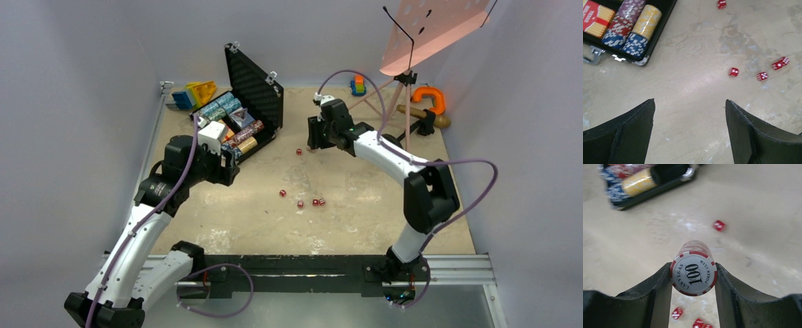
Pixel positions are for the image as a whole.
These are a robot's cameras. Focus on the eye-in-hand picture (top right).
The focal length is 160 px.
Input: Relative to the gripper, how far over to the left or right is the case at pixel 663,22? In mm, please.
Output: For the case at pixel 663,22: 68mm left.
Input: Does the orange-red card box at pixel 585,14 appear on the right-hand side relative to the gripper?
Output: Nope.
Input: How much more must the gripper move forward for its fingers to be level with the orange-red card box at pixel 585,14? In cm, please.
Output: Estimated 22.8cm.
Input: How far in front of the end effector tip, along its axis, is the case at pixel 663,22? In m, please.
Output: 0.242m ahead.
